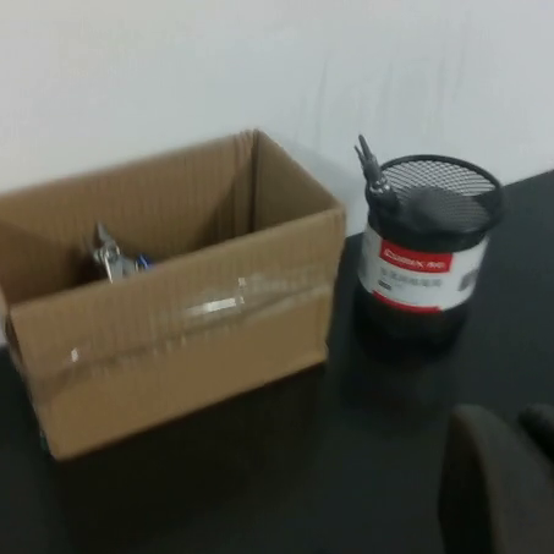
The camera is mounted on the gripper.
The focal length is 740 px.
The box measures 20.2 cm across.
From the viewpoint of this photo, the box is 45.3 cm away.
